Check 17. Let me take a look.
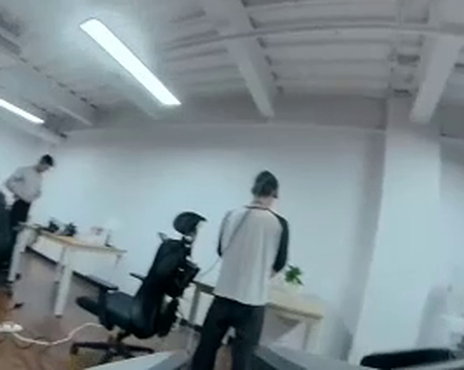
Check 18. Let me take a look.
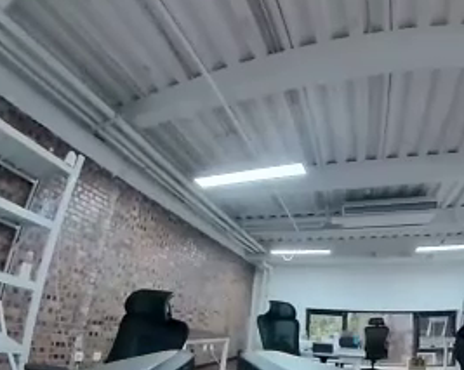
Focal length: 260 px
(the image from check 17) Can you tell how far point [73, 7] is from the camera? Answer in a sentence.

The z-distance from the camera to point [73, 7] is 218 centimetres.

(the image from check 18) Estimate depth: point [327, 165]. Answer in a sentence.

The z-distance from the camera to point [327, 165] is 325 centimetres.

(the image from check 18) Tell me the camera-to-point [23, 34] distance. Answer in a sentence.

The camera is separated from point [23, 34] by 148 centimetres.

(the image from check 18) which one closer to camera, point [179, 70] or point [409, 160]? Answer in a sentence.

Depth-wise, of point [179, 70] and point [409, 160], the nearer is point [179, 70].

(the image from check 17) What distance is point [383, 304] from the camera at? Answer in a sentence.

Point [383, 304] appears at a camera distance of 201 centimetres.

